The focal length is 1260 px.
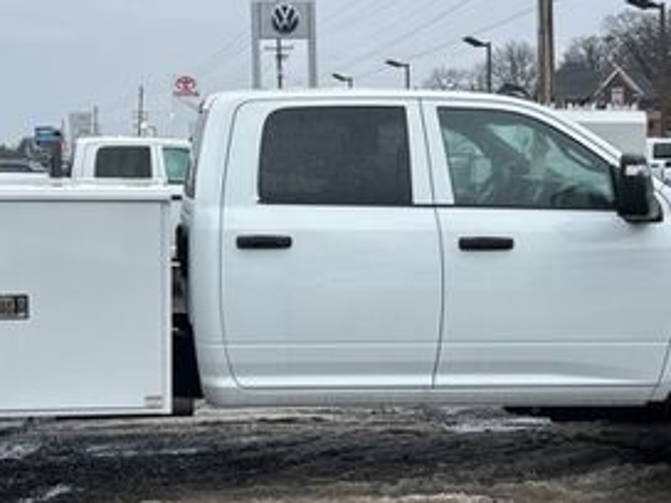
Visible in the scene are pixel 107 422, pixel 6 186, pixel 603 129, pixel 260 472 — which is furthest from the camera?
pixel 603 129

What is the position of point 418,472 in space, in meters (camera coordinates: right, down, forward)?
(0.45, 1.22, 6.93)

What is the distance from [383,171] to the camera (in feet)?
20.1

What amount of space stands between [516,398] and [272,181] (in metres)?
1.59

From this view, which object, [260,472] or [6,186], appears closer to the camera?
[6,186]

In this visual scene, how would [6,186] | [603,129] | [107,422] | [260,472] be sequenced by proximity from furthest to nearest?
[603,129], [107,422], [260,472], [6,186]

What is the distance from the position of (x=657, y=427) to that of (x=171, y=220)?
12.7 ft

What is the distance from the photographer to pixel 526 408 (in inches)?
258

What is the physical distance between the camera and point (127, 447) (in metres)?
7.48

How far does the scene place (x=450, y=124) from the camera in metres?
6.21

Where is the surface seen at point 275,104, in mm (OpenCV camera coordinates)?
(-299, -716, 6162)

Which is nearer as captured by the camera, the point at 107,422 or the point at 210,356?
the point at 210,356

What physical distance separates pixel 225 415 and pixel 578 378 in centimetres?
294

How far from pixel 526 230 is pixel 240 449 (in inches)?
92.4

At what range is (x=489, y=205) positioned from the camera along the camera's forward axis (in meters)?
6.15

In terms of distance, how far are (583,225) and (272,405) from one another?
174cm

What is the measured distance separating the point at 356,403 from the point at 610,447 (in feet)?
7.02

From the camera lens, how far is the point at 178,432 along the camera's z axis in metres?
7.89

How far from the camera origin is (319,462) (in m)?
7.13

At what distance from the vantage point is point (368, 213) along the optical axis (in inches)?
238

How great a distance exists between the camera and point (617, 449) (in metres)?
7.53

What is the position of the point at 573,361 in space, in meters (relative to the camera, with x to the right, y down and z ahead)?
(1.16, 0.54, 6.24)
